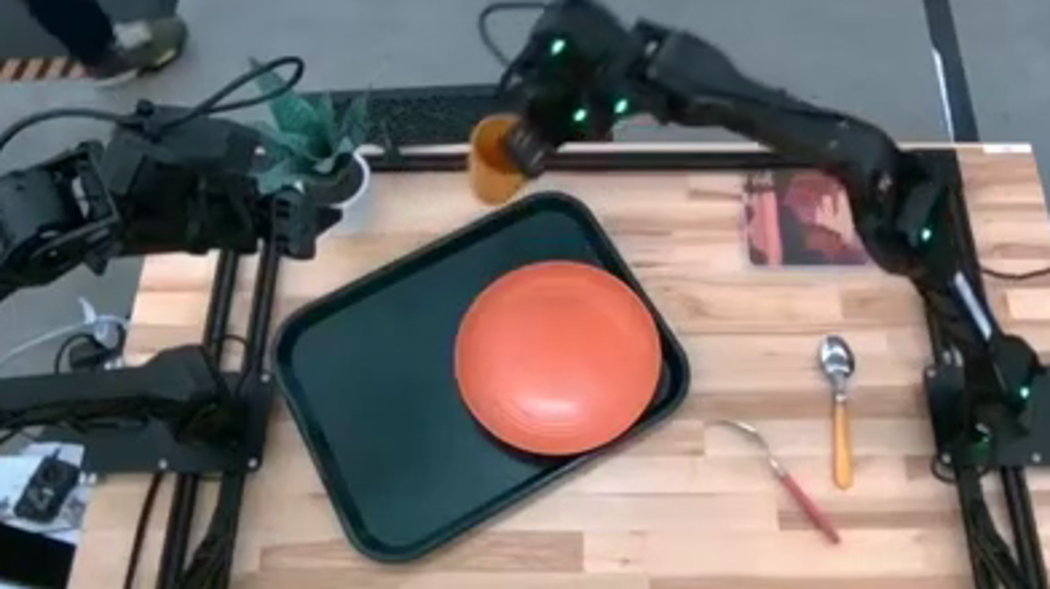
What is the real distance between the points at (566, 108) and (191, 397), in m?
0.49
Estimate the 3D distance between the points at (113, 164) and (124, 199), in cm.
2.8
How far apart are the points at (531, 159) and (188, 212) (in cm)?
32.6
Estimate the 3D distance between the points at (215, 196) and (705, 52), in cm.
44.3
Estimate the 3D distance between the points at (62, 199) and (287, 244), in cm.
16.2
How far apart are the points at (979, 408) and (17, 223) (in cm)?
90.9
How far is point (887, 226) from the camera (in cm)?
75.0
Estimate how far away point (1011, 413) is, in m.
0.91
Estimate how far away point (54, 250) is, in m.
0.61
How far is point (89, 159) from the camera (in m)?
0.64
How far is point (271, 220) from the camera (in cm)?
71.6
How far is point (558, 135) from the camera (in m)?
0.91
